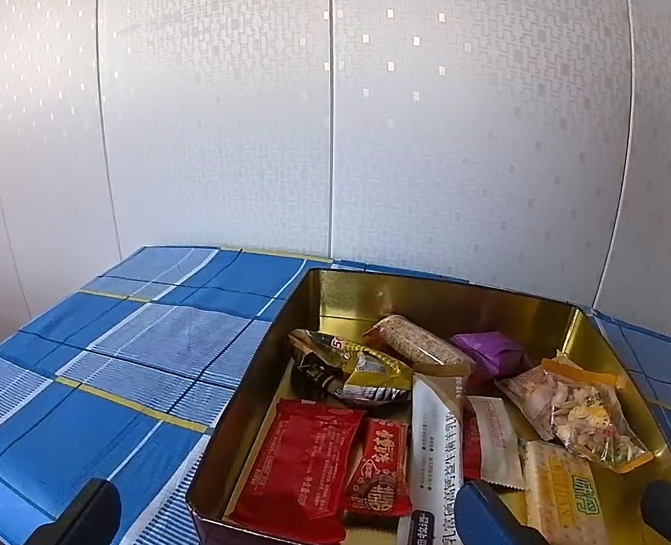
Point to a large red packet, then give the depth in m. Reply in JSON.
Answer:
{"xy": [303, 469], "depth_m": 0.209}

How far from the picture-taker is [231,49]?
1.726 ft

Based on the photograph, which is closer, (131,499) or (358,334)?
(131,499)

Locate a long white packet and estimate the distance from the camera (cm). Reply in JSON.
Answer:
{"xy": [433, 463], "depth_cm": 21.9}

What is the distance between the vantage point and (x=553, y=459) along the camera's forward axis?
209 millimetres

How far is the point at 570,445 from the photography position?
8.85 inches

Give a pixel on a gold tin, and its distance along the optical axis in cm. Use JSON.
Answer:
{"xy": [393, 294], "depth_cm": 40.7}

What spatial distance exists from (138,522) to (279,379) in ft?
0.501

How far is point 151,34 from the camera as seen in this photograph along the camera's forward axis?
1.760ft

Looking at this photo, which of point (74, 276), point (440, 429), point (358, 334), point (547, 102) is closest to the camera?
point (440, 429)

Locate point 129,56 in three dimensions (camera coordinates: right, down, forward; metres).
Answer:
(-0.327, -0.396, 0.557)

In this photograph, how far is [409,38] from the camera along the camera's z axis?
18.49 inches

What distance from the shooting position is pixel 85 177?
657 millimetres

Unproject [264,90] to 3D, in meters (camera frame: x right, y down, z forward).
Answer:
(-0.092, -0.270, 0.540)

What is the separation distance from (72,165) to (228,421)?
70.8 centimetres

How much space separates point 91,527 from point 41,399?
0.945 feet

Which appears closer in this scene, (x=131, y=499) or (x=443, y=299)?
(x=131, y=499)

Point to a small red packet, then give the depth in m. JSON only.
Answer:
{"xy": [381, 463], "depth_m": 0.215}

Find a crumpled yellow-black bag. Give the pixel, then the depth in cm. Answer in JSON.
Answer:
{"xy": [355, 365], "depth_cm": 28.4}

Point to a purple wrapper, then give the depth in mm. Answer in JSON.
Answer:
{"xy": [493, 353], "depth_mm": 323}

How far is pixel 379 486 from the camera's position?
0.202m

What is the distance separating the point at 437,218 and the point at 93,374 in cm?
46.1

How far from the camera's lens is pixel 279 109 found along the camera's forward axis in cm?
54.4
